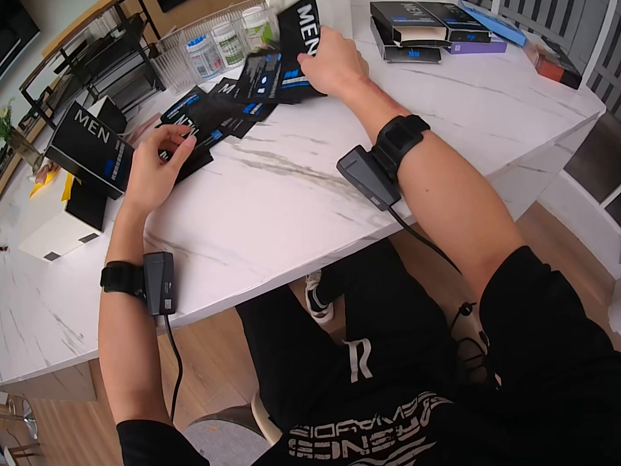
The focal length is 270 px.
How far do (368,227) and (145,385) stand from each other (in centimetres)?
31.8

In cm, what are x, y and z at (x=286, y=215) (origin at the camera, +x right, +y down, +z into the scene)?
(-2.7, -2.0, 30.8)

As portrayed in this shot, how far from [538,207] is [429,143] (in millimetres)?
1211

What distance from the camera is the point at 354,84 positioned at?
252 mm

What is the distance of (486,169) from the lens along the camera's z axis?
286 millimetres

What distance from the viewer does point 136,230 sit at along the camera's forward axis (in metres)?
0.272

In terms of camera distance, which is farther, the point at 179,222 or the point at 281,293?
the point at 281,293

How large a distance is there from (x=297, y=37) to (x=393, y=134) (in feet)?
0.745

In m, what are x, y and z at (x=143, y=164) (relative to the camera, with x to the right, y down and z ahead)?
(-0.210, -0.083, 0.286)

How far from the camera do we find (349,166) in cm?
26.7

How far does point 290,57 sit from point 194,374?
1.203m

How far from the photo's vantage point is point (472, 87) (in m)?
0.347

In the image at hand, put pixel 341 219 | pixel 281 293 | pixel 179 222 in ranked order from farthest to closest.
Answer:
1. pixel 281 293
2. pixel 179 222
3. pixel 341 219

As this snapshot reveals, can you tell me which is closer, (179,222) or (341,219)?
(341,219)

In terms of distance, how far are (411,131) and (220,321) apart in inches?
43.06

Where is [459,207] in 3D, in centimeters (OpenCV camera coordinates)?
(13.5, -2.3, 22.2)

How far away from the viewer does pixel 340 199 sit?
30.5cm

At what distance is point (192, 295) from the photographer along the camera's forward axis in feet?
0.942

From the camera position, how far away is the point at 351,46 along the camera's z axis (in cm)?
27.5

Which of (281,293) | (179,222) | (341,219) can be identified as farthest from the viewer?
(281,293)

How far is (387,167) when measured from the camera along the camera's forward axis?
25.9 centimetres

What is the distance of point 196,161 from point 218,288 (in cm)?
19.5
